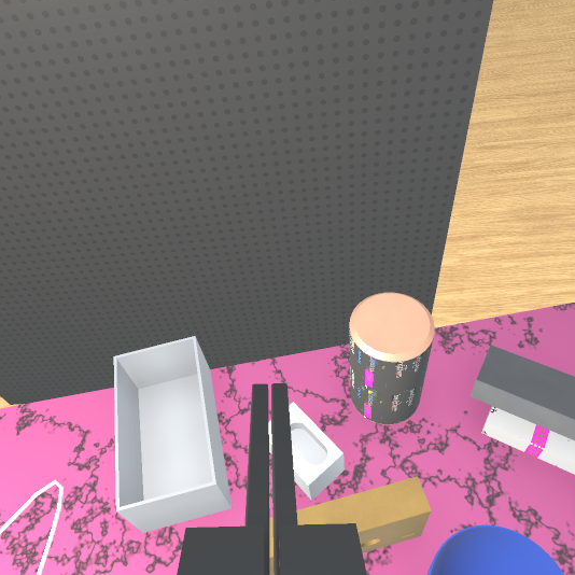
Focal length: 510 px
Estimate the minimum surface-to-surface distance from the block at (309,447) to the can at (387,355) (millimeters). 47 millimeters.
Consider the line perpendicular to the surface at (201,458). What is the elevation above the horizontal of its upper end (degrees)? 90°.
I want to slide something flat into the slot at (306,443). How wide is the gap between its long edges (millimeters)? 20 millimeters.
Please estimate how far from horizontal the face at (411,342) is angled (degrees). 1°.
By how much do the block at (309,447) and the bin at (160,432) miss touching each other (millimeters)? 39 millimeters.
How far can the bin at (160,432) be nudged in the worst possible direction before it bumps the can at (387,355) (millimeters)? 130 millimeters.
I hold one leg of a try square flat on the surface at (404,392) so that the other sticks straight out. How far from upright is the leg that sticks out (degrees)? 90°.
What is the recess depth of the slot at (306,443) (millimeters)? 13 millimeters.
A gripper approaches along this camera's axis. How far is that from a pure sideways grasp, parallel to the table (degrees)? 51°.
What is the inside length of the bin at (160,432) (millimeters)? 137 millimeters.
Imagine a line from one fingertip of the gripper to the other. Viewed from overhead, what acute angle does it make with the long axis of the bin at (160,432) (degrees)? 79°.
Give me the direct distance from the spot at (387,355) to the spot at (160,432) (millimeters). 241 millimeters.
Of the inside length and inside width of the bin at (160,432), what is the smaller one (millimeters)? 73 millimeters.
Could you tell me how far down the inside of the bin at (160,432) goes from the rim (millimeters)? 62 millimeters.
